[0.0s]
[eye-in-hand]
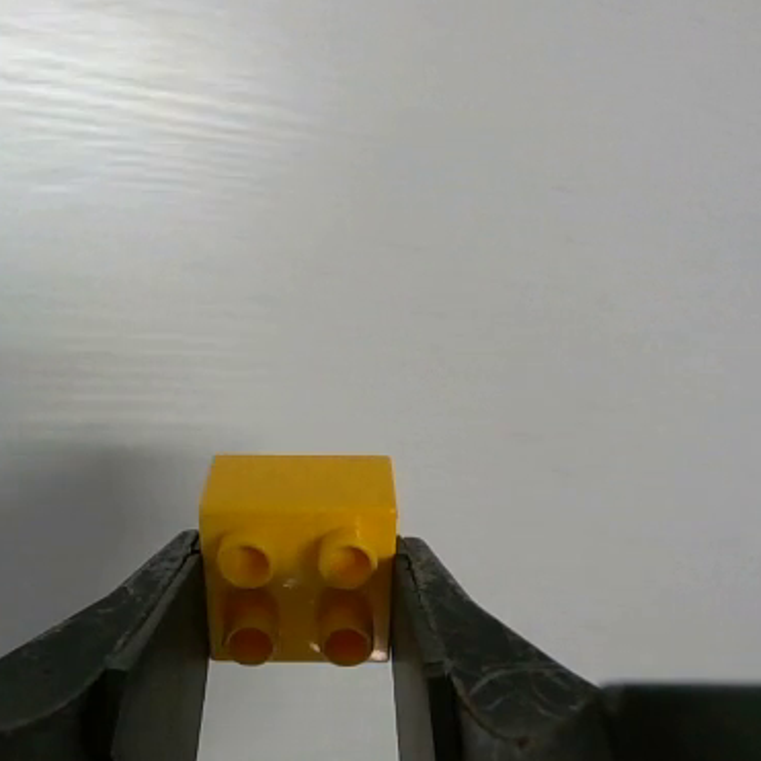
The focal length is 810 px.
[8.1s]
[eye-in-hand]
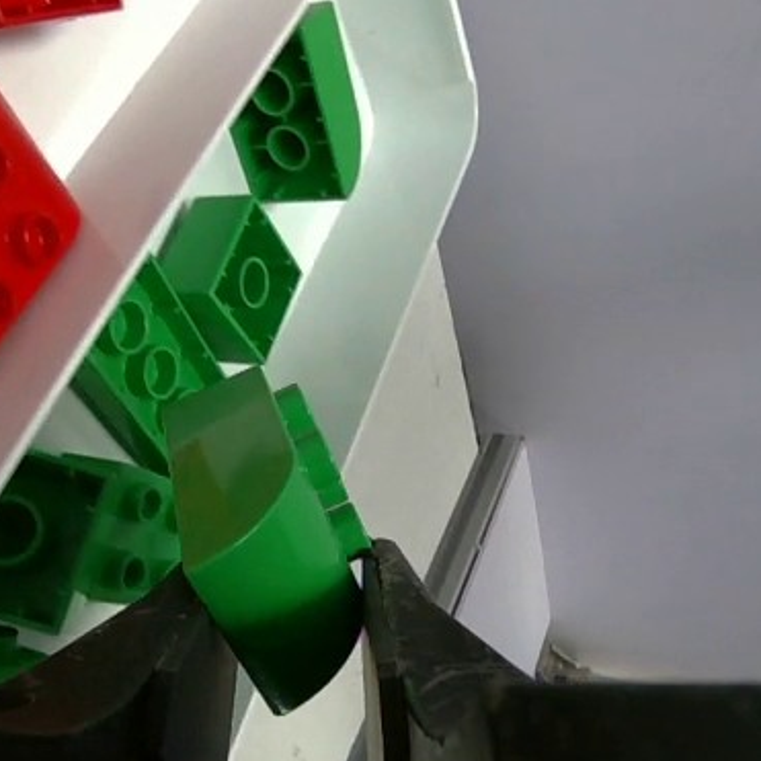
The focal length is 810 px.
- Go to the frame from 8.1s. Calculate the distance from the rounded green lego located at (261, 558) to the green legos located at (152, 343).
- 10.3 cm
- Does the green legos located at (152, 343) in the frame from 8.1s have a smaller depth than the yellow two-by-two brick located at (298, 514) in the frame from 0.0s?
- nope
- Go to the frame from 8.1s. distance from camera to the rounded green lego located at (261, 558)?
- 10.9 cm
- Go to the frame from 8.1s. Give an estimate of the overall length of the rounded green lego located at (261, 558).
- 5.5 cm
